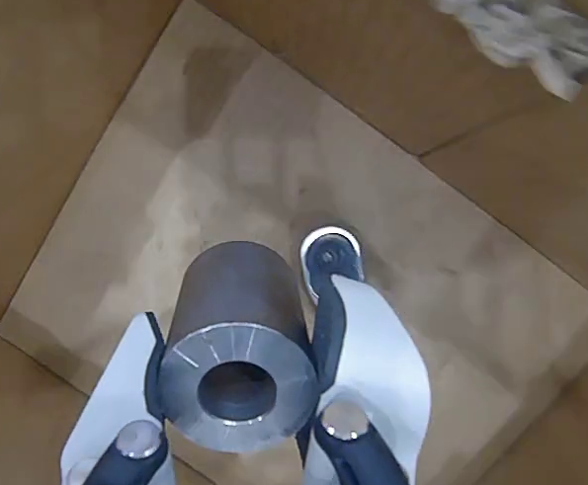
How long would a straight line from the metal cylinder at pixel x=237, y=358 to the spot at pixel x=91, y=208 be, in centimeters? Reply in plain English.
The metal cylinder at pixel x=237, y=358 and the spot at pixel x=91, y=208 sit about 19.9 cm from each other.
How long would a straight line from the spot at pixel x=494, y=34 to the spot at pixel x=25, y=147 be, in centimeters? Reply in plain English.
The spot at pixel x=494, y=34 and the spot at pixel x=25, y=147 sit about 18.6 cm from each other.
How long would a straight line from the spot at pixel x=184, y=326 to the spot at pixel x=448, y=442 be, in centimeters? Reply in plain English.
The spot at pixel x=184, y=326 and the spot at pixel x=448, y=442 sit about 22.1 cm from each other.
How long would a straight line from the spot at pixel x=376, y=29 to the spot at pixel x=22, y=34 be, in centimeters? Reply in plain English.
The spot at pixel x=376, y=29 and the spot at pixel x=22, y=34 sit about 12.4 cm from each other.
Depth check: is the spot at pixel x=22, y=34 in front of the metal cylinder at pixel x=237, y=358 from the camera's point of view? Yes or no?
No.
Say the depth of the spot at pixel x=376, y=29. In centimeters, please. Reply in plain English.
The spot at pixel x=376, y=29 is at a depth of 16.7 cm.
